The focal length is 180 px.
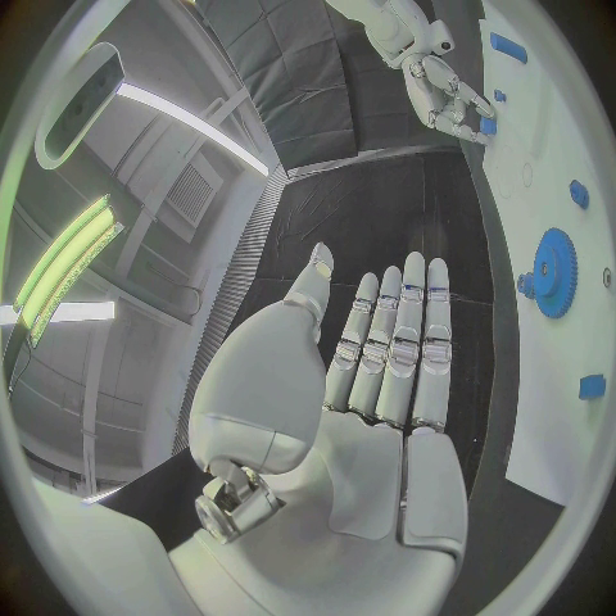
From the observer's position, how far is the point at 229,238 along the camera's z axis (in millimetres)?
1911

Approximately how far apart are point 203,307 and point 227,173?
1.496m

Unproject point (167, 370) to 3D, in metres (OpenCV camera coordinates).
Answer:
(-1.576, 0.541, 1.507)

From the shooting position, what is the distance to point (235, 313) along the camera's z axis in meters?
1.296

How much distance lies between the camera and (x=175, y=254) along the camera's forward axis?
162.9cm

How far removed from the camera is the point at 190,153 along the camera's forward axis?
4.571ft

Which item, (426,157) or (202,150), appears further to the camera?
(202,150)

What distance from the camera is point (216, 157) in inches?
70.18

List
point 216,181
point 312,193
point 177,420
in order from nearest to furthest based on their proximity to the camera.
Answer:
1. point 312,193
2. point 177,420
3. point 216,181

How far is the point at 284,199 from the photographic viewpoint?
1395mm

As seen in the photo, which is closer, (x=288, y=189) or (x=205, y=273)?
(x=288, y=189)

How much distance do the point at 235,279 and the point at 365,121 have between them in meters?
1.444

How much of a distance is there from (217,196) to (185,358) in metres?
1.650

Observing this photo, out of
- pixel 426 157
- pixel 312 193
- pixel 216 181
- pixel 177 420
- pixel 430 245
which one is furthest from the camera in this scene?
pixel 216 181

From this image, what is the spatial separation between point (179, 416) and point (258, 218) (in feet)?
6.166

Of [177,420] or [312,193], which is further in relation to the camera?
[177,420]

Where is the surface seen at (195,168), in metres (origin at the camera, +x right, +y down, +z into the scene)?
(-1.394, -1.373, 1.601)

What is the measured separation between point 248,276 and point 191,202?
4.191 feet

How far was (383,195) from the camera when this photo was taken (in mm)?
844

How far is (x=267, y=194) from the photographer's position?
5.612ft

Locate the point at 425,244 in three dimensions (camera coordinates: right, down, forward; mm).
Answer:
(502, -226, 643)

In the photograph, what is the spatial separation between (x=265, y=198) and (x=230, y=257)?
0.646 metres

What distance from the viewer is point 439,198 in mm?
652
